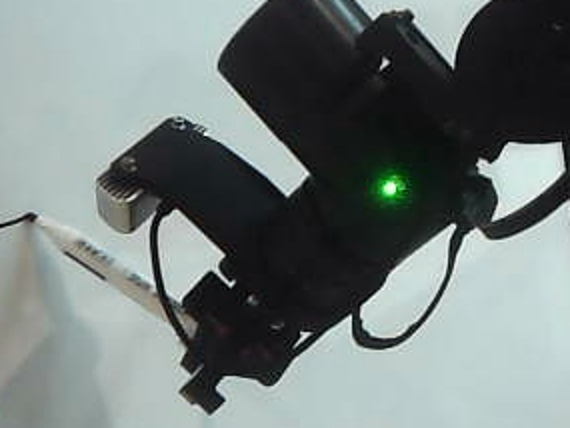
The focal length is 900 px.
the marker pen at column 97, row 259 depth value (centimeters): 52.8
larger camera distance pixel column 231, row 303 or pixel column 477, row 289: pixel column 477, row 289
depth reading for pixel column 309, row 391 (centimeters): 66.3
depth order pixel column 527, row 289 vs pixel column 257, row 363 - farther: pixel column 527, row 289
